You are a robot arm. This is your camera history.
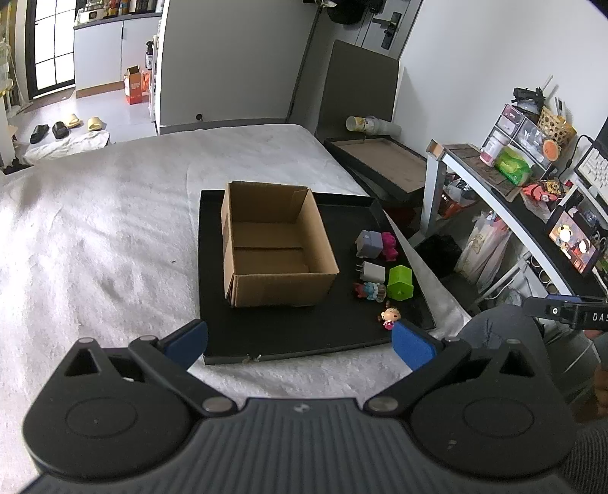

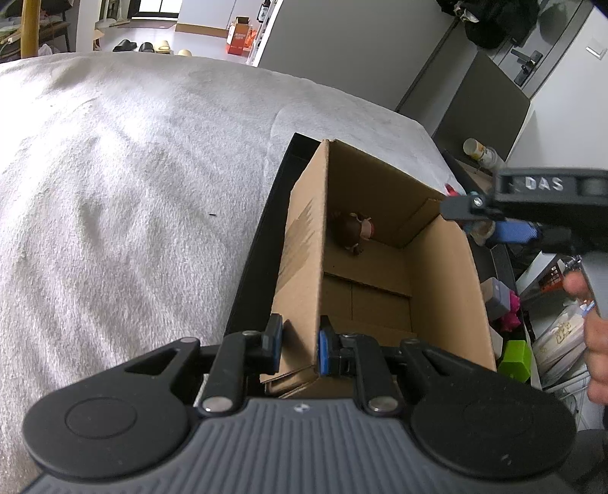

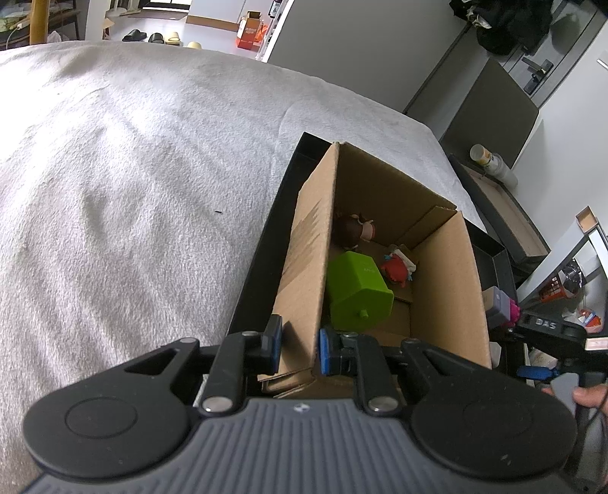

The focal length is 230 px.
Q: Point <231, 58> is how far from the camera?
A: 0.469 m
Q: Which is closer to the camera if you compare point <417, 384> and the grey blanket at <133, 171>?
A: point <417, 384>
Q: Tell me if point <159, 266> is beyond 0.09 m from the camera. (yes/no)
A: yes
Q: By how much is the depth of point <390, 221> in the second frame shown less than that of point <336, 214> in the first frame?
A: 0.308 m
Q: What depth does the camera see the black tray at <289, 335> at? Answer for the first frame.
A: 0.356 m
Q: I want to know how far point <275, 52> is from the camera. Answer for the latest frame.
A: 0.863 m
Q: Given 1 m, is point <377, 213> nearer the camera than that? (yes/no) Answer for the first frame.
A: yes
